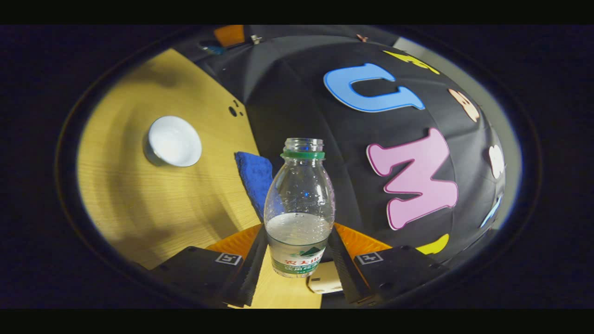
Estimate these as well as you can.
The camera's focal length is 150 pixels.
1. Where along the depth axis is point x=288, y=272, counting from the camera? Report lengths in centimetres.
12.8 cm.
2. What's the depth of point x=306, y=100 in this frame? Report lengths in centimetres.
52.7 cm.
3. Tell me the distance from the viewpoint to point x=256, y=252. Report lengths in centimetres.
9.6 cm.
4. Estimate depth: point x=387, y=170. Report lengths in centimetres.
42.1 cm.
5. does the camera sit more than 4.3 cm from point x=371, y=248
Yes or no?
Yes.
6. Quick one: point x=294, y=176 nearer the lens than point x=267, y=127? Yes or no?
Yes.
